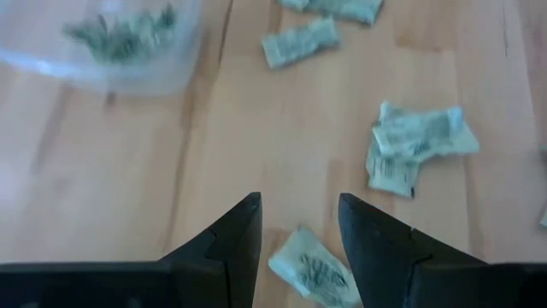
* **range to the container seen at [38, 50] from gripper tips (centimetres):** 26.8
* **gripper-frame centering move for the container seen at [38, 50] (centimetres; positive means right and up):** (-21.2, 6.1)
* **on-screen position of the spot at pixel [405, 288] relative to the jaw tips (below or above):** below
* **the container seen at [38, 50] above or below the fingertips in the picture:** above
